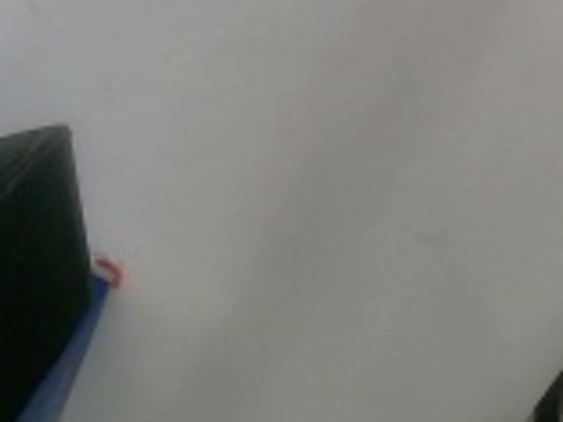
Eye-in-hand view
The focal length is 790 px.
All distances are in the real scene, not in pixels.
The Euclidean distance from pixel x=232, y=311 to pixel x=470, y=117 measures 3.9 inches.
Taking pixel x=499, y=9 as the reference, pixel x=193, y=229 is farther away by 1.8 inches.
The real-world distance between pixel x=193, y=229 and pixel x=193, y=308 is approximately 1.1 inches.
